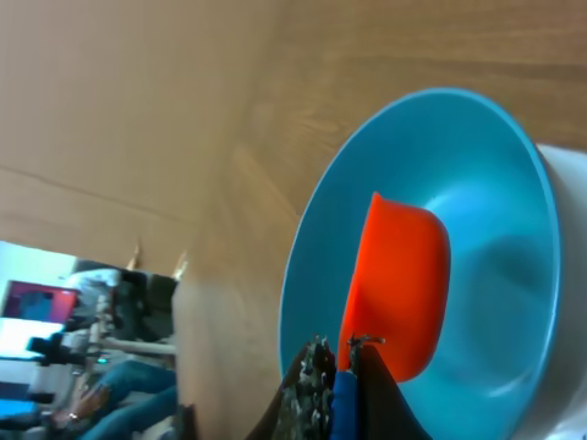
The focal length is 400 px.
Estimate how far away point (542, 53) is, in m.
0.26
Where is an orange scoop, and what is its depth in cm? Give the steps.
Pixel: (396, 300)
Edges: (352, 280), (446, 301)
Span in the image = √((446 − 352)² + (301 − 280)²) = 96 px
Real span ≈ 3.2 cm
Depth = focal length × real span ÷ span in the image = 400 × 3.2 ÷ 96 = 13.3 cm
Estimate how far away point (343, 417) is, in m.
0.07
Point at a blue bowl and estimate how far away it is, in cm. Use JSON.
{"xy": [443, 153], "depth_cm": 20.5}
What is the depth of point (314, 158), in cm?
50.3
